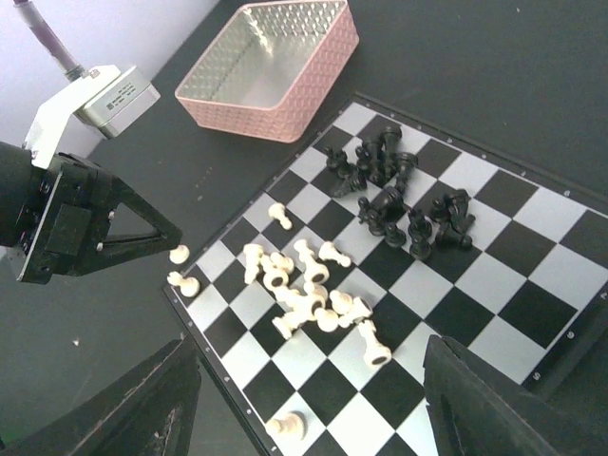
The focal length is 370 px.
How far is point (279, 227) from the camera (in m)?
0.334
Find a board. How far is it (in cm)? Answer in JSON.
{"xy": [518, 298], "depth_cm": 23.3}
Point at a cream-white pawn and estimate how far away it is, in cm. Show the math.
Pixel: (188, 285)
Edge pixels: (167, 279), (199, 290)
Span in the image = √((199 − 167)² + (290 − 279)²) = 34 px
Physical span ≈ 2.9 cm
Distance from the camera = focal length × physical span ÷ span in the image = 370 × 2.9 ÷ 34 = 31.6 cm
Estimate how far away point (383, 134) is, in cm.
32.0
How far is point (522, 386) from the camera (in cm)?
21.1
